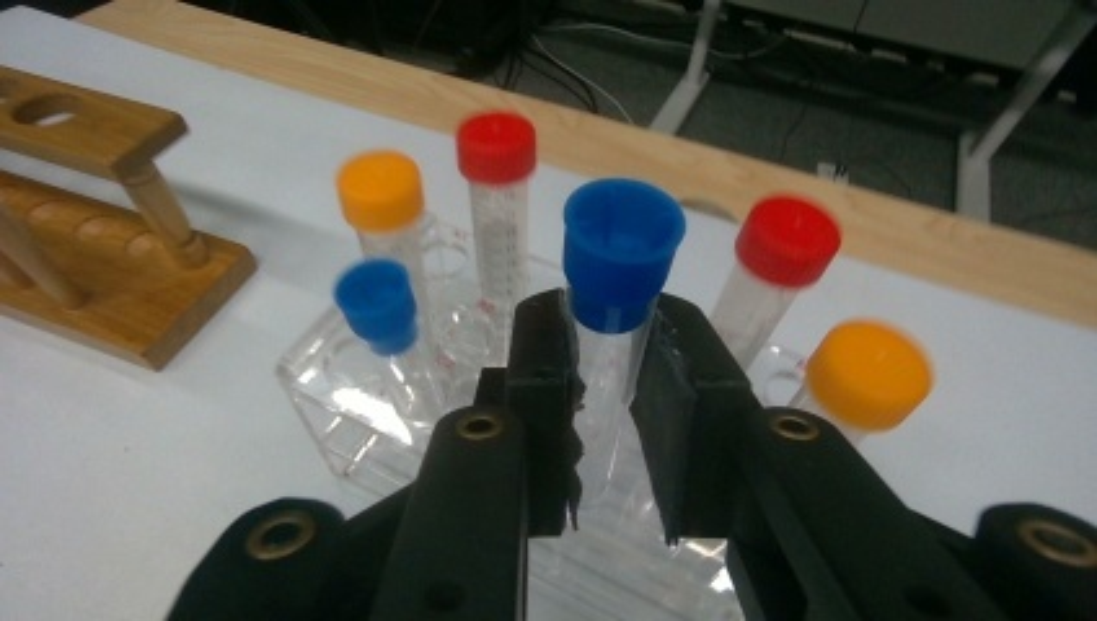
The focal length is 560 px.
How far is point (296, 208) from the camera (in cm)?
30.9
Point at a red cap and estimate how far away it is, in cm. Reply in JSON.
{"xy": [790, 236], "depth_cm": 12.3}
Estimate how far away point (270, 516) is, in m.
0.06
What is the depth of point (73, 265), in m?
0.26
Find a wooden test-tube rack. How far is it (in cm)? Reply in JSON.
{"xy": [120, 278], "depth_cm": 25.2}
